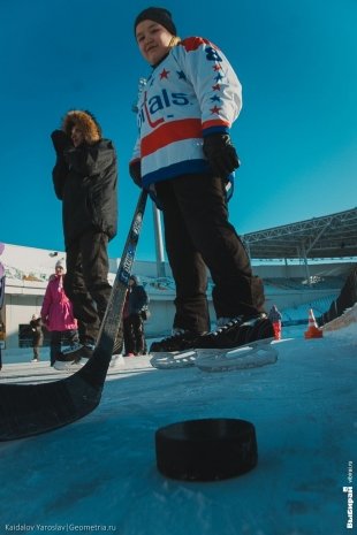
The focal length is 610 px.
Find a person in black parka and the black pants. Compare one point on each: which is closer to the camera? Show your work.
Person in black parka: at (85, 221), depth ~ 378.7 cm
Black pants: at (205, 250), depth ~ 267.9 cm
Depths: 267.9 < 378.7
Answer: black pants
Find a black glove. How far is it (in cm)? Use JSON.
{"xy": [220, 154], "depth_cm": 252.7}
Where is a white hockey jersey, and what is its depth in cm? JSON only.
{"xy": [184, 109], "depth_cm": 283.0}
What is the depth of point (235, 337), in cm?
254.7
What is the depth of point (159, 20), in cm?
301.7
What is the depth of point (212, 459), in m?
1.38
